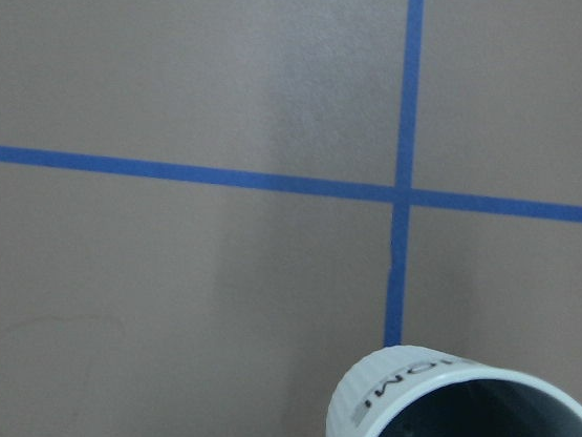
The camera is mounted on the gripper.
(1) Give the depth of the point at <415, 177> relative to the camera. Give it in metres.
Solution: 0.288
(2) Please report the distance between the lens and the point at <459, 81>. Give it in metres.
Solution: 0.299
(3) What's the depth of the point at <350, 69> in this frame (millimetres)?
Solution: 303
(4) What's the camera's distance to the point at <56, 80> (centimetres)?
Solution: 30.6
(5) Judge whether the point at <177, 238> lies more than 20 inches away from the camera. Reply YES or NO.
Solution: NO.
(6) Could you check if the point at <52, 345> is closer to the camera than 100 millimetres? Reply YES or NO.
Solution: NO.
